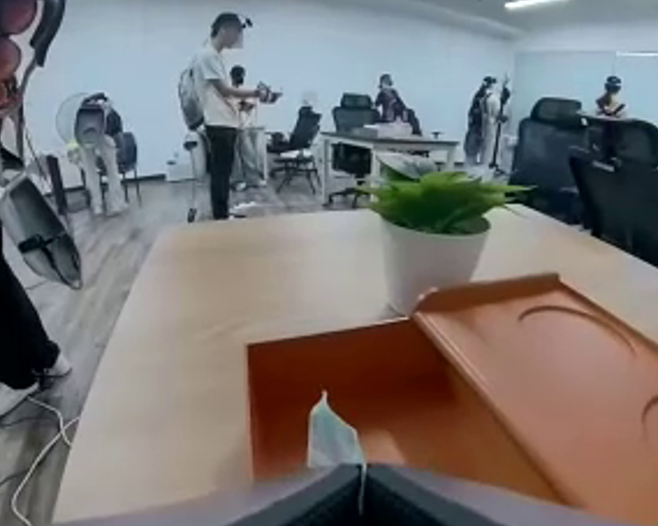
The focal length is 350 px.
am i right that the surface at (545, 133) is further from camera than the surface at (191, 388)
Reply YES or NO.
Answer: YES
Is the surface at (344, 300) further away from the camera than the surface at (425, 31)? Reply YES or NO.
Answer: NO
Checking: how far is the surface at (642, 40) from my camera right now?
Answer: 10.7 ft
